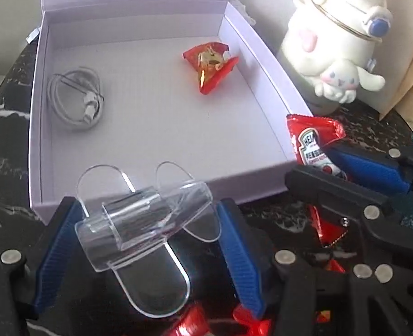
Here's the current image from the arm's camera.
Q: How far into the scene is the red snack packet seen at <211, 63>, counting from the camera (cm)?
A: 27 centimeters.
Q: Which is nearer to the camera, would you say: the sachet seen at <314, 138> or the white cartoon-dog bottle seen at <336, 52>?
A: The sachet.
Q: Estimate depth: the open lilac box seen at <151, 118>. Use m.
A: 0.26 meters.
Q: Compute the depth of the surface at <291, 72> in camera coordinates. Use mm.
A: 270 millimeters.
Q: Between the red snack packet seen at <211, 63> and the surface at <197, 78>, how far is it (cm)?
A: 3 centimeters.
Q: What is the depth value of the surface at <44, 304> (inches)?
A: 3 inches.
